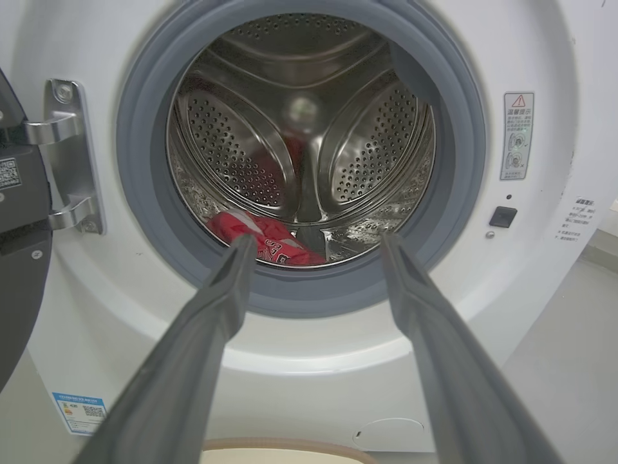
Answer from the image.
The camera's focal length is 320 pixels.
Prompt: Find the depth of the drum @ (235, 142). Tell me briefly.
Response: Around 677 millimeters.

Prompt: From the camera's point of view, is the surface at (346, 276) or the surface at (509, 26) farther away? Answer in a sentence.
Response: That would be the surface at (346, 276).

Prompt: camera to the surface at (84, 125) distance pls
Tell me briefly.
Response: Depth: 270 millimeters.

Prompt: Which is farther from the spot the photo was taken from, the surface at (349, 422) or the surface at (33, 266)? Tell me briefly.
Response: The surface at (349, 422).

